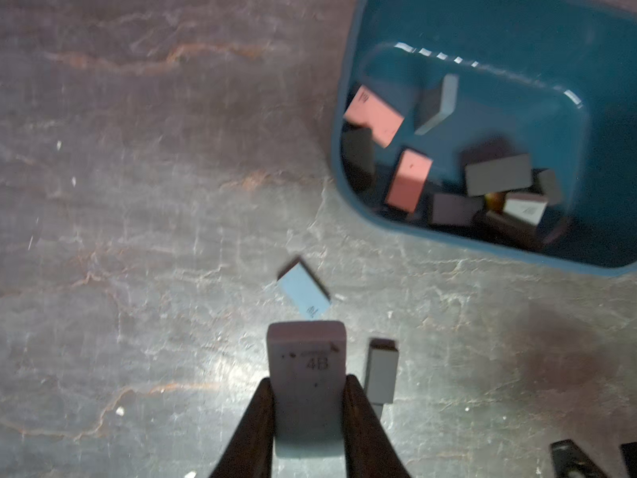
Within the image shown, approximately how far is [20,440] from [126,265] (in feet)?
0.53

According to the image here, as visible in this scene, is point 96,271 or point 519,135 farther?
point 519,135

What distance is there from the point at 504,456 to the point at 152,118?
42.6cm

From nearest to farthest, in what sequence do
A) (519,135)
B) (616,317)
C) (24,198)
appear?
1. (24,198)
2. (519,135)
3. (616,317)

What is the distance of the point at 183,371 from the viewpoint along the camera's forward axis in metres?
0.23

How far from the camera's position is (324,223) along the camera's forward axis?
0.23 meters

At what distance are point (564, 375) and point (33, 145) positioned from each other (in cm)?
50.5

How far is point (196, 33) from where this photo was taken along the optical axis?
216 millimetres

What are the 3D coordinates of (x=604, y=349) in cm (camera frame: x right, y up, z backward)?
(27.5, -9.9, -26.9)

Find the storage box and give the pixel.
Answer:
(633,124)

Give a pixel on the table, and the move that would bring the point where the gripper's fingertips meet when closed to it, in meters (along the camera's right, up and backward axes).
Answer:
[95, 249], offset (-0.180, 0.042, -0.118)

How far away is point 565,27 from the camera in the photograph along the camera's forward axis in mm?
196

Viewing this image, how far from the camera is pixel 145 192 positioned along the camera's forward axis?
0.22 meters

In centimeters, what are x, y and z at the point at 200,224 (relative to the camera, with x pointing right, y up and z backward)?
(-9.9, 1.1, -22.2)

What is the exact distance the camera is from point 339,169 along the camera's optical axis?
0.17 meters

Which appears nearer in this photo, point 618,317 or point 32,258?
point 32,258

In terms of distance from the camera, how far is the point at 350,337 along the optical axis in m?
0.24

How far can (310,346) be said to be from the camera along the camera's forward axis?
0.08m

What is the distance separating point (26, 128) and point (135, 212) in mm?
103
